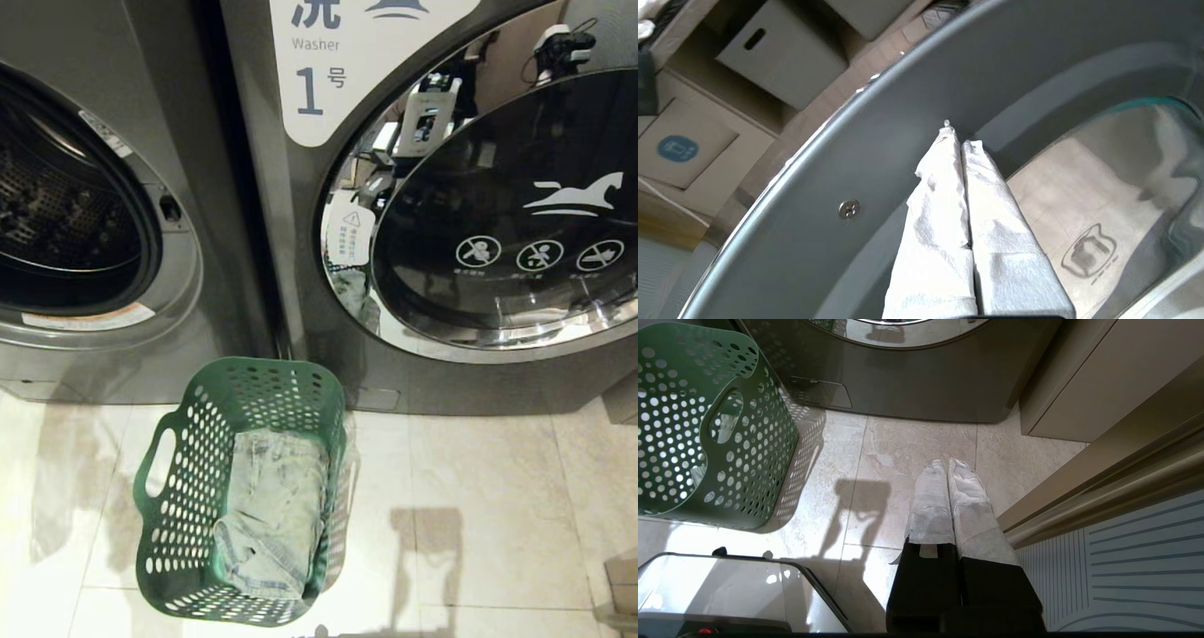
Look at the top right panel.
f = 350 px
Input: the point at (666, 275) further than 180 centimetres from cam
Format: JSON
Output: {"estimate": false}
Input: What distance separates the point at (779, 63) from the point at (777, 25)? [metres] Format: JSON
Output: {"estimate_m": 0.111}
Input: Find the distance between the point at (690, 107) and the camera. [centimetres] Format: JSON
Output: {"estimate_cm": 99.2}
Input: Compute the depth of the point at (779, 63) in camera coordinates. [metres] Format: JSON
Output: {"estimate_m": 1.012}
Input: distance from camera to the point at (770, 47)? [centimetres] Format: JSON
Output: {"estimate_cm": 97.4}
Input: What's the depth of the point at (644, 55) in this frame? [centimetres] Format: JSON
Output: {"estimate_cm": 83.5}
